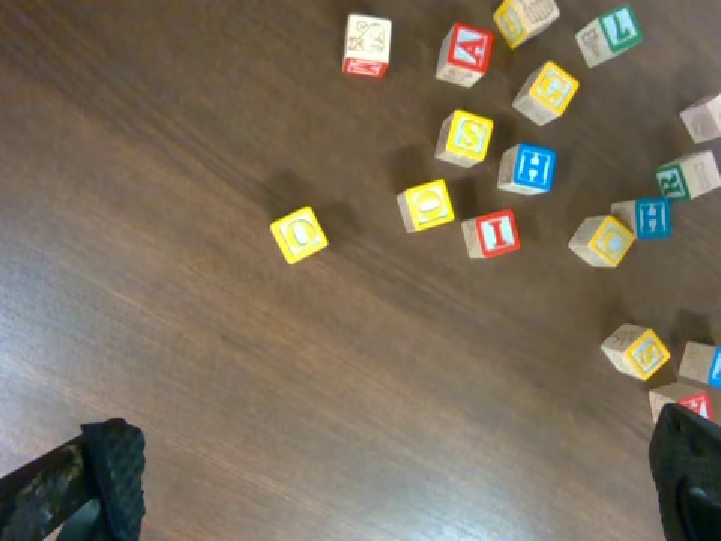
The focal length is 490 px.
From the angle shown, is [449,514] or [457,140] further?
[449,514]

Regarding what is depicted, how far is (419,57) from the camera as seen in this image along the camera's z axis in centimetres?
37.2

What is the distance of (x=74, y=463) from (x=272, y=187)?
29.6 centimetres

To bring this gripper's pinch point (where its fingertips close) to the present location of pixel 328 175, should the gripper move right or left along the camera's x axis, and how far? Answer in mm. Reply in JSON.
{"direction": "left", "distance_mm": 27}

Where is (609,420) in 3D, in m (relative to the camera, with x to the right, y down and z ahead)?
(0.209, 0.126, 0.399)

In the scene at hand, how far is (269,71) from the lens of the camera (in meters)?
0.359

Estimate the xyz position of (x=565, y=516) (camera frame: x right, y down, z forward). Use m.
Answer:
(0.171, 0.205, 0.396)

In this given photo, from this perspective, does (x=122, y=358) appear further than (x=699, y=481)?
Yes

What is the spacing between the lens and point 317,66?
0.363 m

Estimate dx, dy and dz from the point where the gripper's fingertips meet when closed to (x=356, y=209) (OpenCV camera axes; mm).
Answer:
(-6, -80, 274)

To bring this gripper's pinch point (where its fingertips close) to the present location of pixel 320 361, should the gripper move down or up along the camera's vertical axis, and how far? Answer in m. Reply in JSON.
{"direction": "down", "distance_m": 0.034}

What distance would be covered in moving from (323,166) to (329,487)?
243 mm

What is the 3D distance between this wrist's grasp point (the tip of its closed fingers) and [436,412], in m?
0.301

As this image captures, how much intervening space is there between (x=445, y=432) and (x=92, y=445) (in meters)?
0.334

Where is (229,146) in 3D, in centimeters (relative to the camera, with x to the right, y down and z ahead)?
(-9.4, -8.9, 35.6)

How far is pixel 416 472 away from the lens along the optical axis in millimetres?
380

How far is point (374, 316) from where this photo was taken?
1.222 feet

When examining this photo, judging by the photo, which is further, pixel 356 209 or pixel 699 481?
pixel 356 209

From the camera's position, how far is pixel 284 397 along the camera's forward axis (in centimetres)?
36.6

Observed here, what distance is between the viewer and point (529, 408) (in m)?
0.390

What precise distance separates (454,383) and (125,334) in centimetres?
24.6

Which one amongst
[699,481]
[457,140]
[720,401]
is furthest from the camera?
[720,401]

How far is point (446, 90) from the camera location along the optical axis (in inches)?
14.77

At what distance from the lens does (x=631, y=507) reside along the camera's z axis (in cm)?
40.3

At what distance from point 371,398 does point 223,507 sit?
13.5 cm

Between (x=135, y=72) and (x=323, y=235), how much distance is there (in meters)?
0.176

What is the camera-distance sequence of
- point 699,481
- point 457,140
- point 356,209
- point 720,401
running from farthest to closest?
point 720,401 > point 356,209 > point 457,140 > point 699,481
